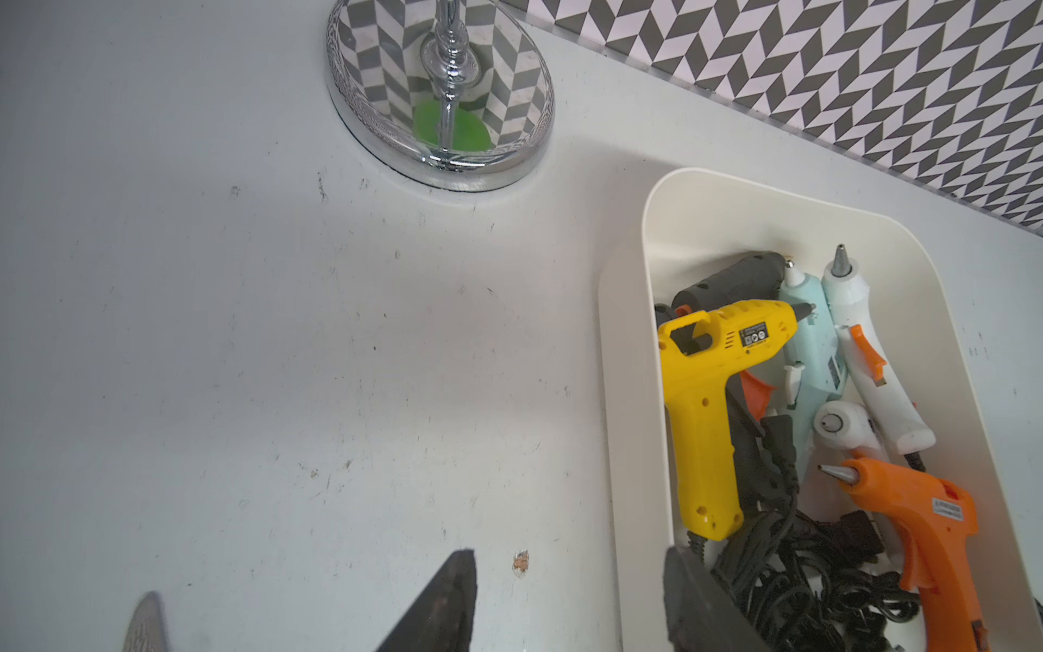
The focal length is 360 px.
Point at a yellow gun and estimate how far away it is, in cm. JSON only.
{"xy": [740, 333], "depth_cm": 21.7}
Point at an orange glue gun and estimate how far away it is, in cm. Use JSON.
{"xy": [929, 508], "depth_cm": 21.2}
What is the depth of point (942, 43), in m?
0.36
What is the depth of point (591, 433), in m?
0.23
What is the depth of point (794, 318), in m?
0.23
